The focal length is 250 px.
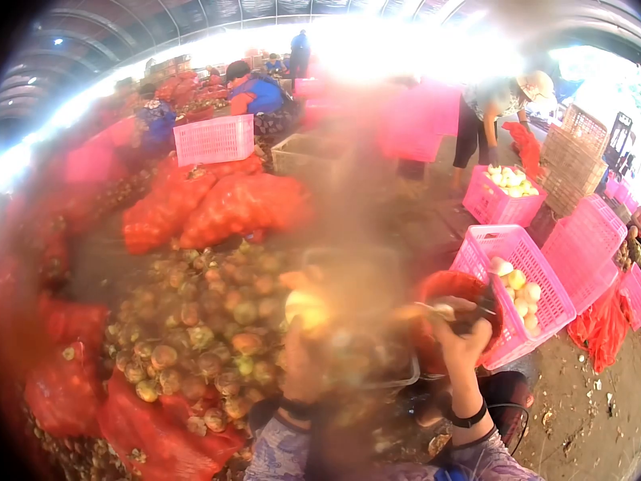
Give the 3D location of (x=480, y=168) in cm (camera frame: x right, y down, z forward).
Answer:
(93.8, -43.8, 119.6)

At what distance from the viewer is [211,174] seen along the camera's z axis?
4.219 feet

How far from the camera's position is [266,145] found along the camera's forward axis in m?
2.154

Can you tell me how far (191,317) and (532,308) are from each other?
4.321 feet

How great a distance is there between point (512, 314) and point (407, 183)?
106.4 centimetres

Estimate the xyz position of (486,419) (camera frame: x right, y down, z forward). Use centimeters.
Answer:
(28.1, 31.3, 26.9)

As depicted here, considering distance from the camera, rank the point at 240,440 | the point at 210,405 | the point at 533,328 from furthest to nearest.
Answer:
1. the point at 533,328
2. the point at 210,405
3. the point at 240,440

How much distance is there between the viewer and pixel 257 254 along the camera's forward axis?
124.0 centimetres

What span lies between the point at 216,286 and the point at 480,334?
885 mm

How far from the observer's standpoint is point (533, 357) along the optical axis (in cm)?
73.9

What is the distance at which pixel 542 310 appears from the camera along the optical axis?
684mm

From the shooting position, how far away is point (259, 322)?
868 millimetres

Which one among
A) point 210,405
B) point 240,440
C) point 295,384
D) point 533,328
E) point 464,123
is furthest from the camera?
point 464,123

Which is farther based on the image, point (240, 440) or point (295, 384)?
point (240, 440)

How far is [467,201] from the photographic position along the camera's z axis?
4.342ft

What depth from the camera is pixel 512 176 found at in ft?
3.548

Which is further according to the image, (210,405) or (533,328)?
(533,328)

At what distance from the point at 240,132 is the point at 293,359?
142.4 centimetres

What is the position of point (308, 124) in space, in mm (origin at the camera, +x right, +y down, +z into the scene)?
(-137, -1163, 2291)

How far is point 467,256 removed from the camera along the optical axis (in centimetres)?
84.2

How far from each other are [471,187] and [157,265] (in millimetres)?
1895

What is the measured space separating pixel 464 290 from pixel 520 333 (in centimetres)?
24.9
